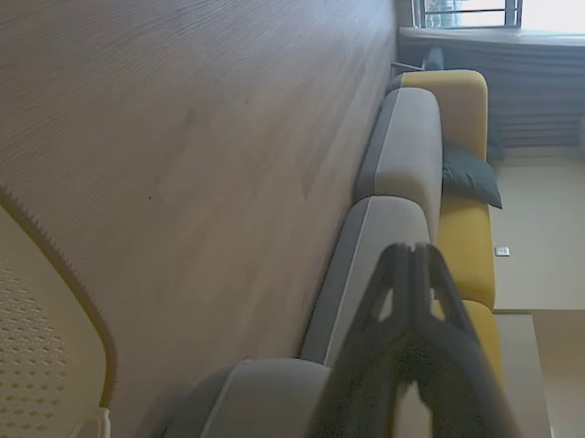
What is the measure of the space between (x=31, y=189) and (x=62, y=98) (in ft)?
0.420

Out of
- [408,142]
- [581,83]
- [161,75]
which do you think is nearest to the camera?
[161,75]

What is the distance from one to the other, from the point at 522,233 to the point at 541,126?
123.7 cm

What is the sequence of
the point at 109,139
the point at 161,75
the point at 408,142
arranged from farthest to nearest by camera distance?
the point at 408,142 > the point at 161,75 > the point at 109,139

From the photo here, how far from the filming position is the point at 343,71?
2.029 metres

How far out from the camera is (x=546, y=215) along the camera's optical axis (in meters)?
3.108

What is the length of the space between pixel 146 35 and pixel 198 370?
1.975 feet

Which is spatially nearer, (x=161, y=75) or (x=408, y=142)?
(x=161, y=75)

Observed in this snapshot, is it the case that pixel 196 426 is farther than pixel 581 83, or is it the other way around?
pixel 581 83

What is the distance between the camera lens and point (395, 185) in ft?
6.711

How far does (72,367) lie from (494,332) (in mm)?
1936

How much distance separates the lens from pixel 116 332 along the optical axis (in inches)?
30.86

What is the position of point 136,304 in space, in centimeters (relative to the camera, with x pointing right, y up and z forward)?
(-23.1, -13.0, 83.2)

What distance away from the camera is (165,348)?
0.898 m

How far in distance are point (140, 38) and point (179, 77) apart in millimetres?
113

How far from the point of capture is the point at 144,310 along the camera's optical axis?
2.771 feet

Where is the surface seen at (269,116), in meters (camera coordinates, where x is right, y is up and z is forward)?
(-0.059, 0.268, 1.311)

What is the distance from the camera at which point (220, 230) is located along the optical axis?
3.514 feet

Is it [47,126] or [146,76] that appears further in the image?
[146,76]

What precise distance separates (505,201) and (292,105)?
2396 mm

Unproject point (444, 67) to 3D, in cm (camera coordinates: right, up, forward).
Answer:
(116.1, 120.3, 361.1)

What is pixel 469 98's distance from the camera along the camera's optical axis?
287.8 centimetres

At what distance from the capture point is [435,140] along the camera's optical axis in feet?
8.116
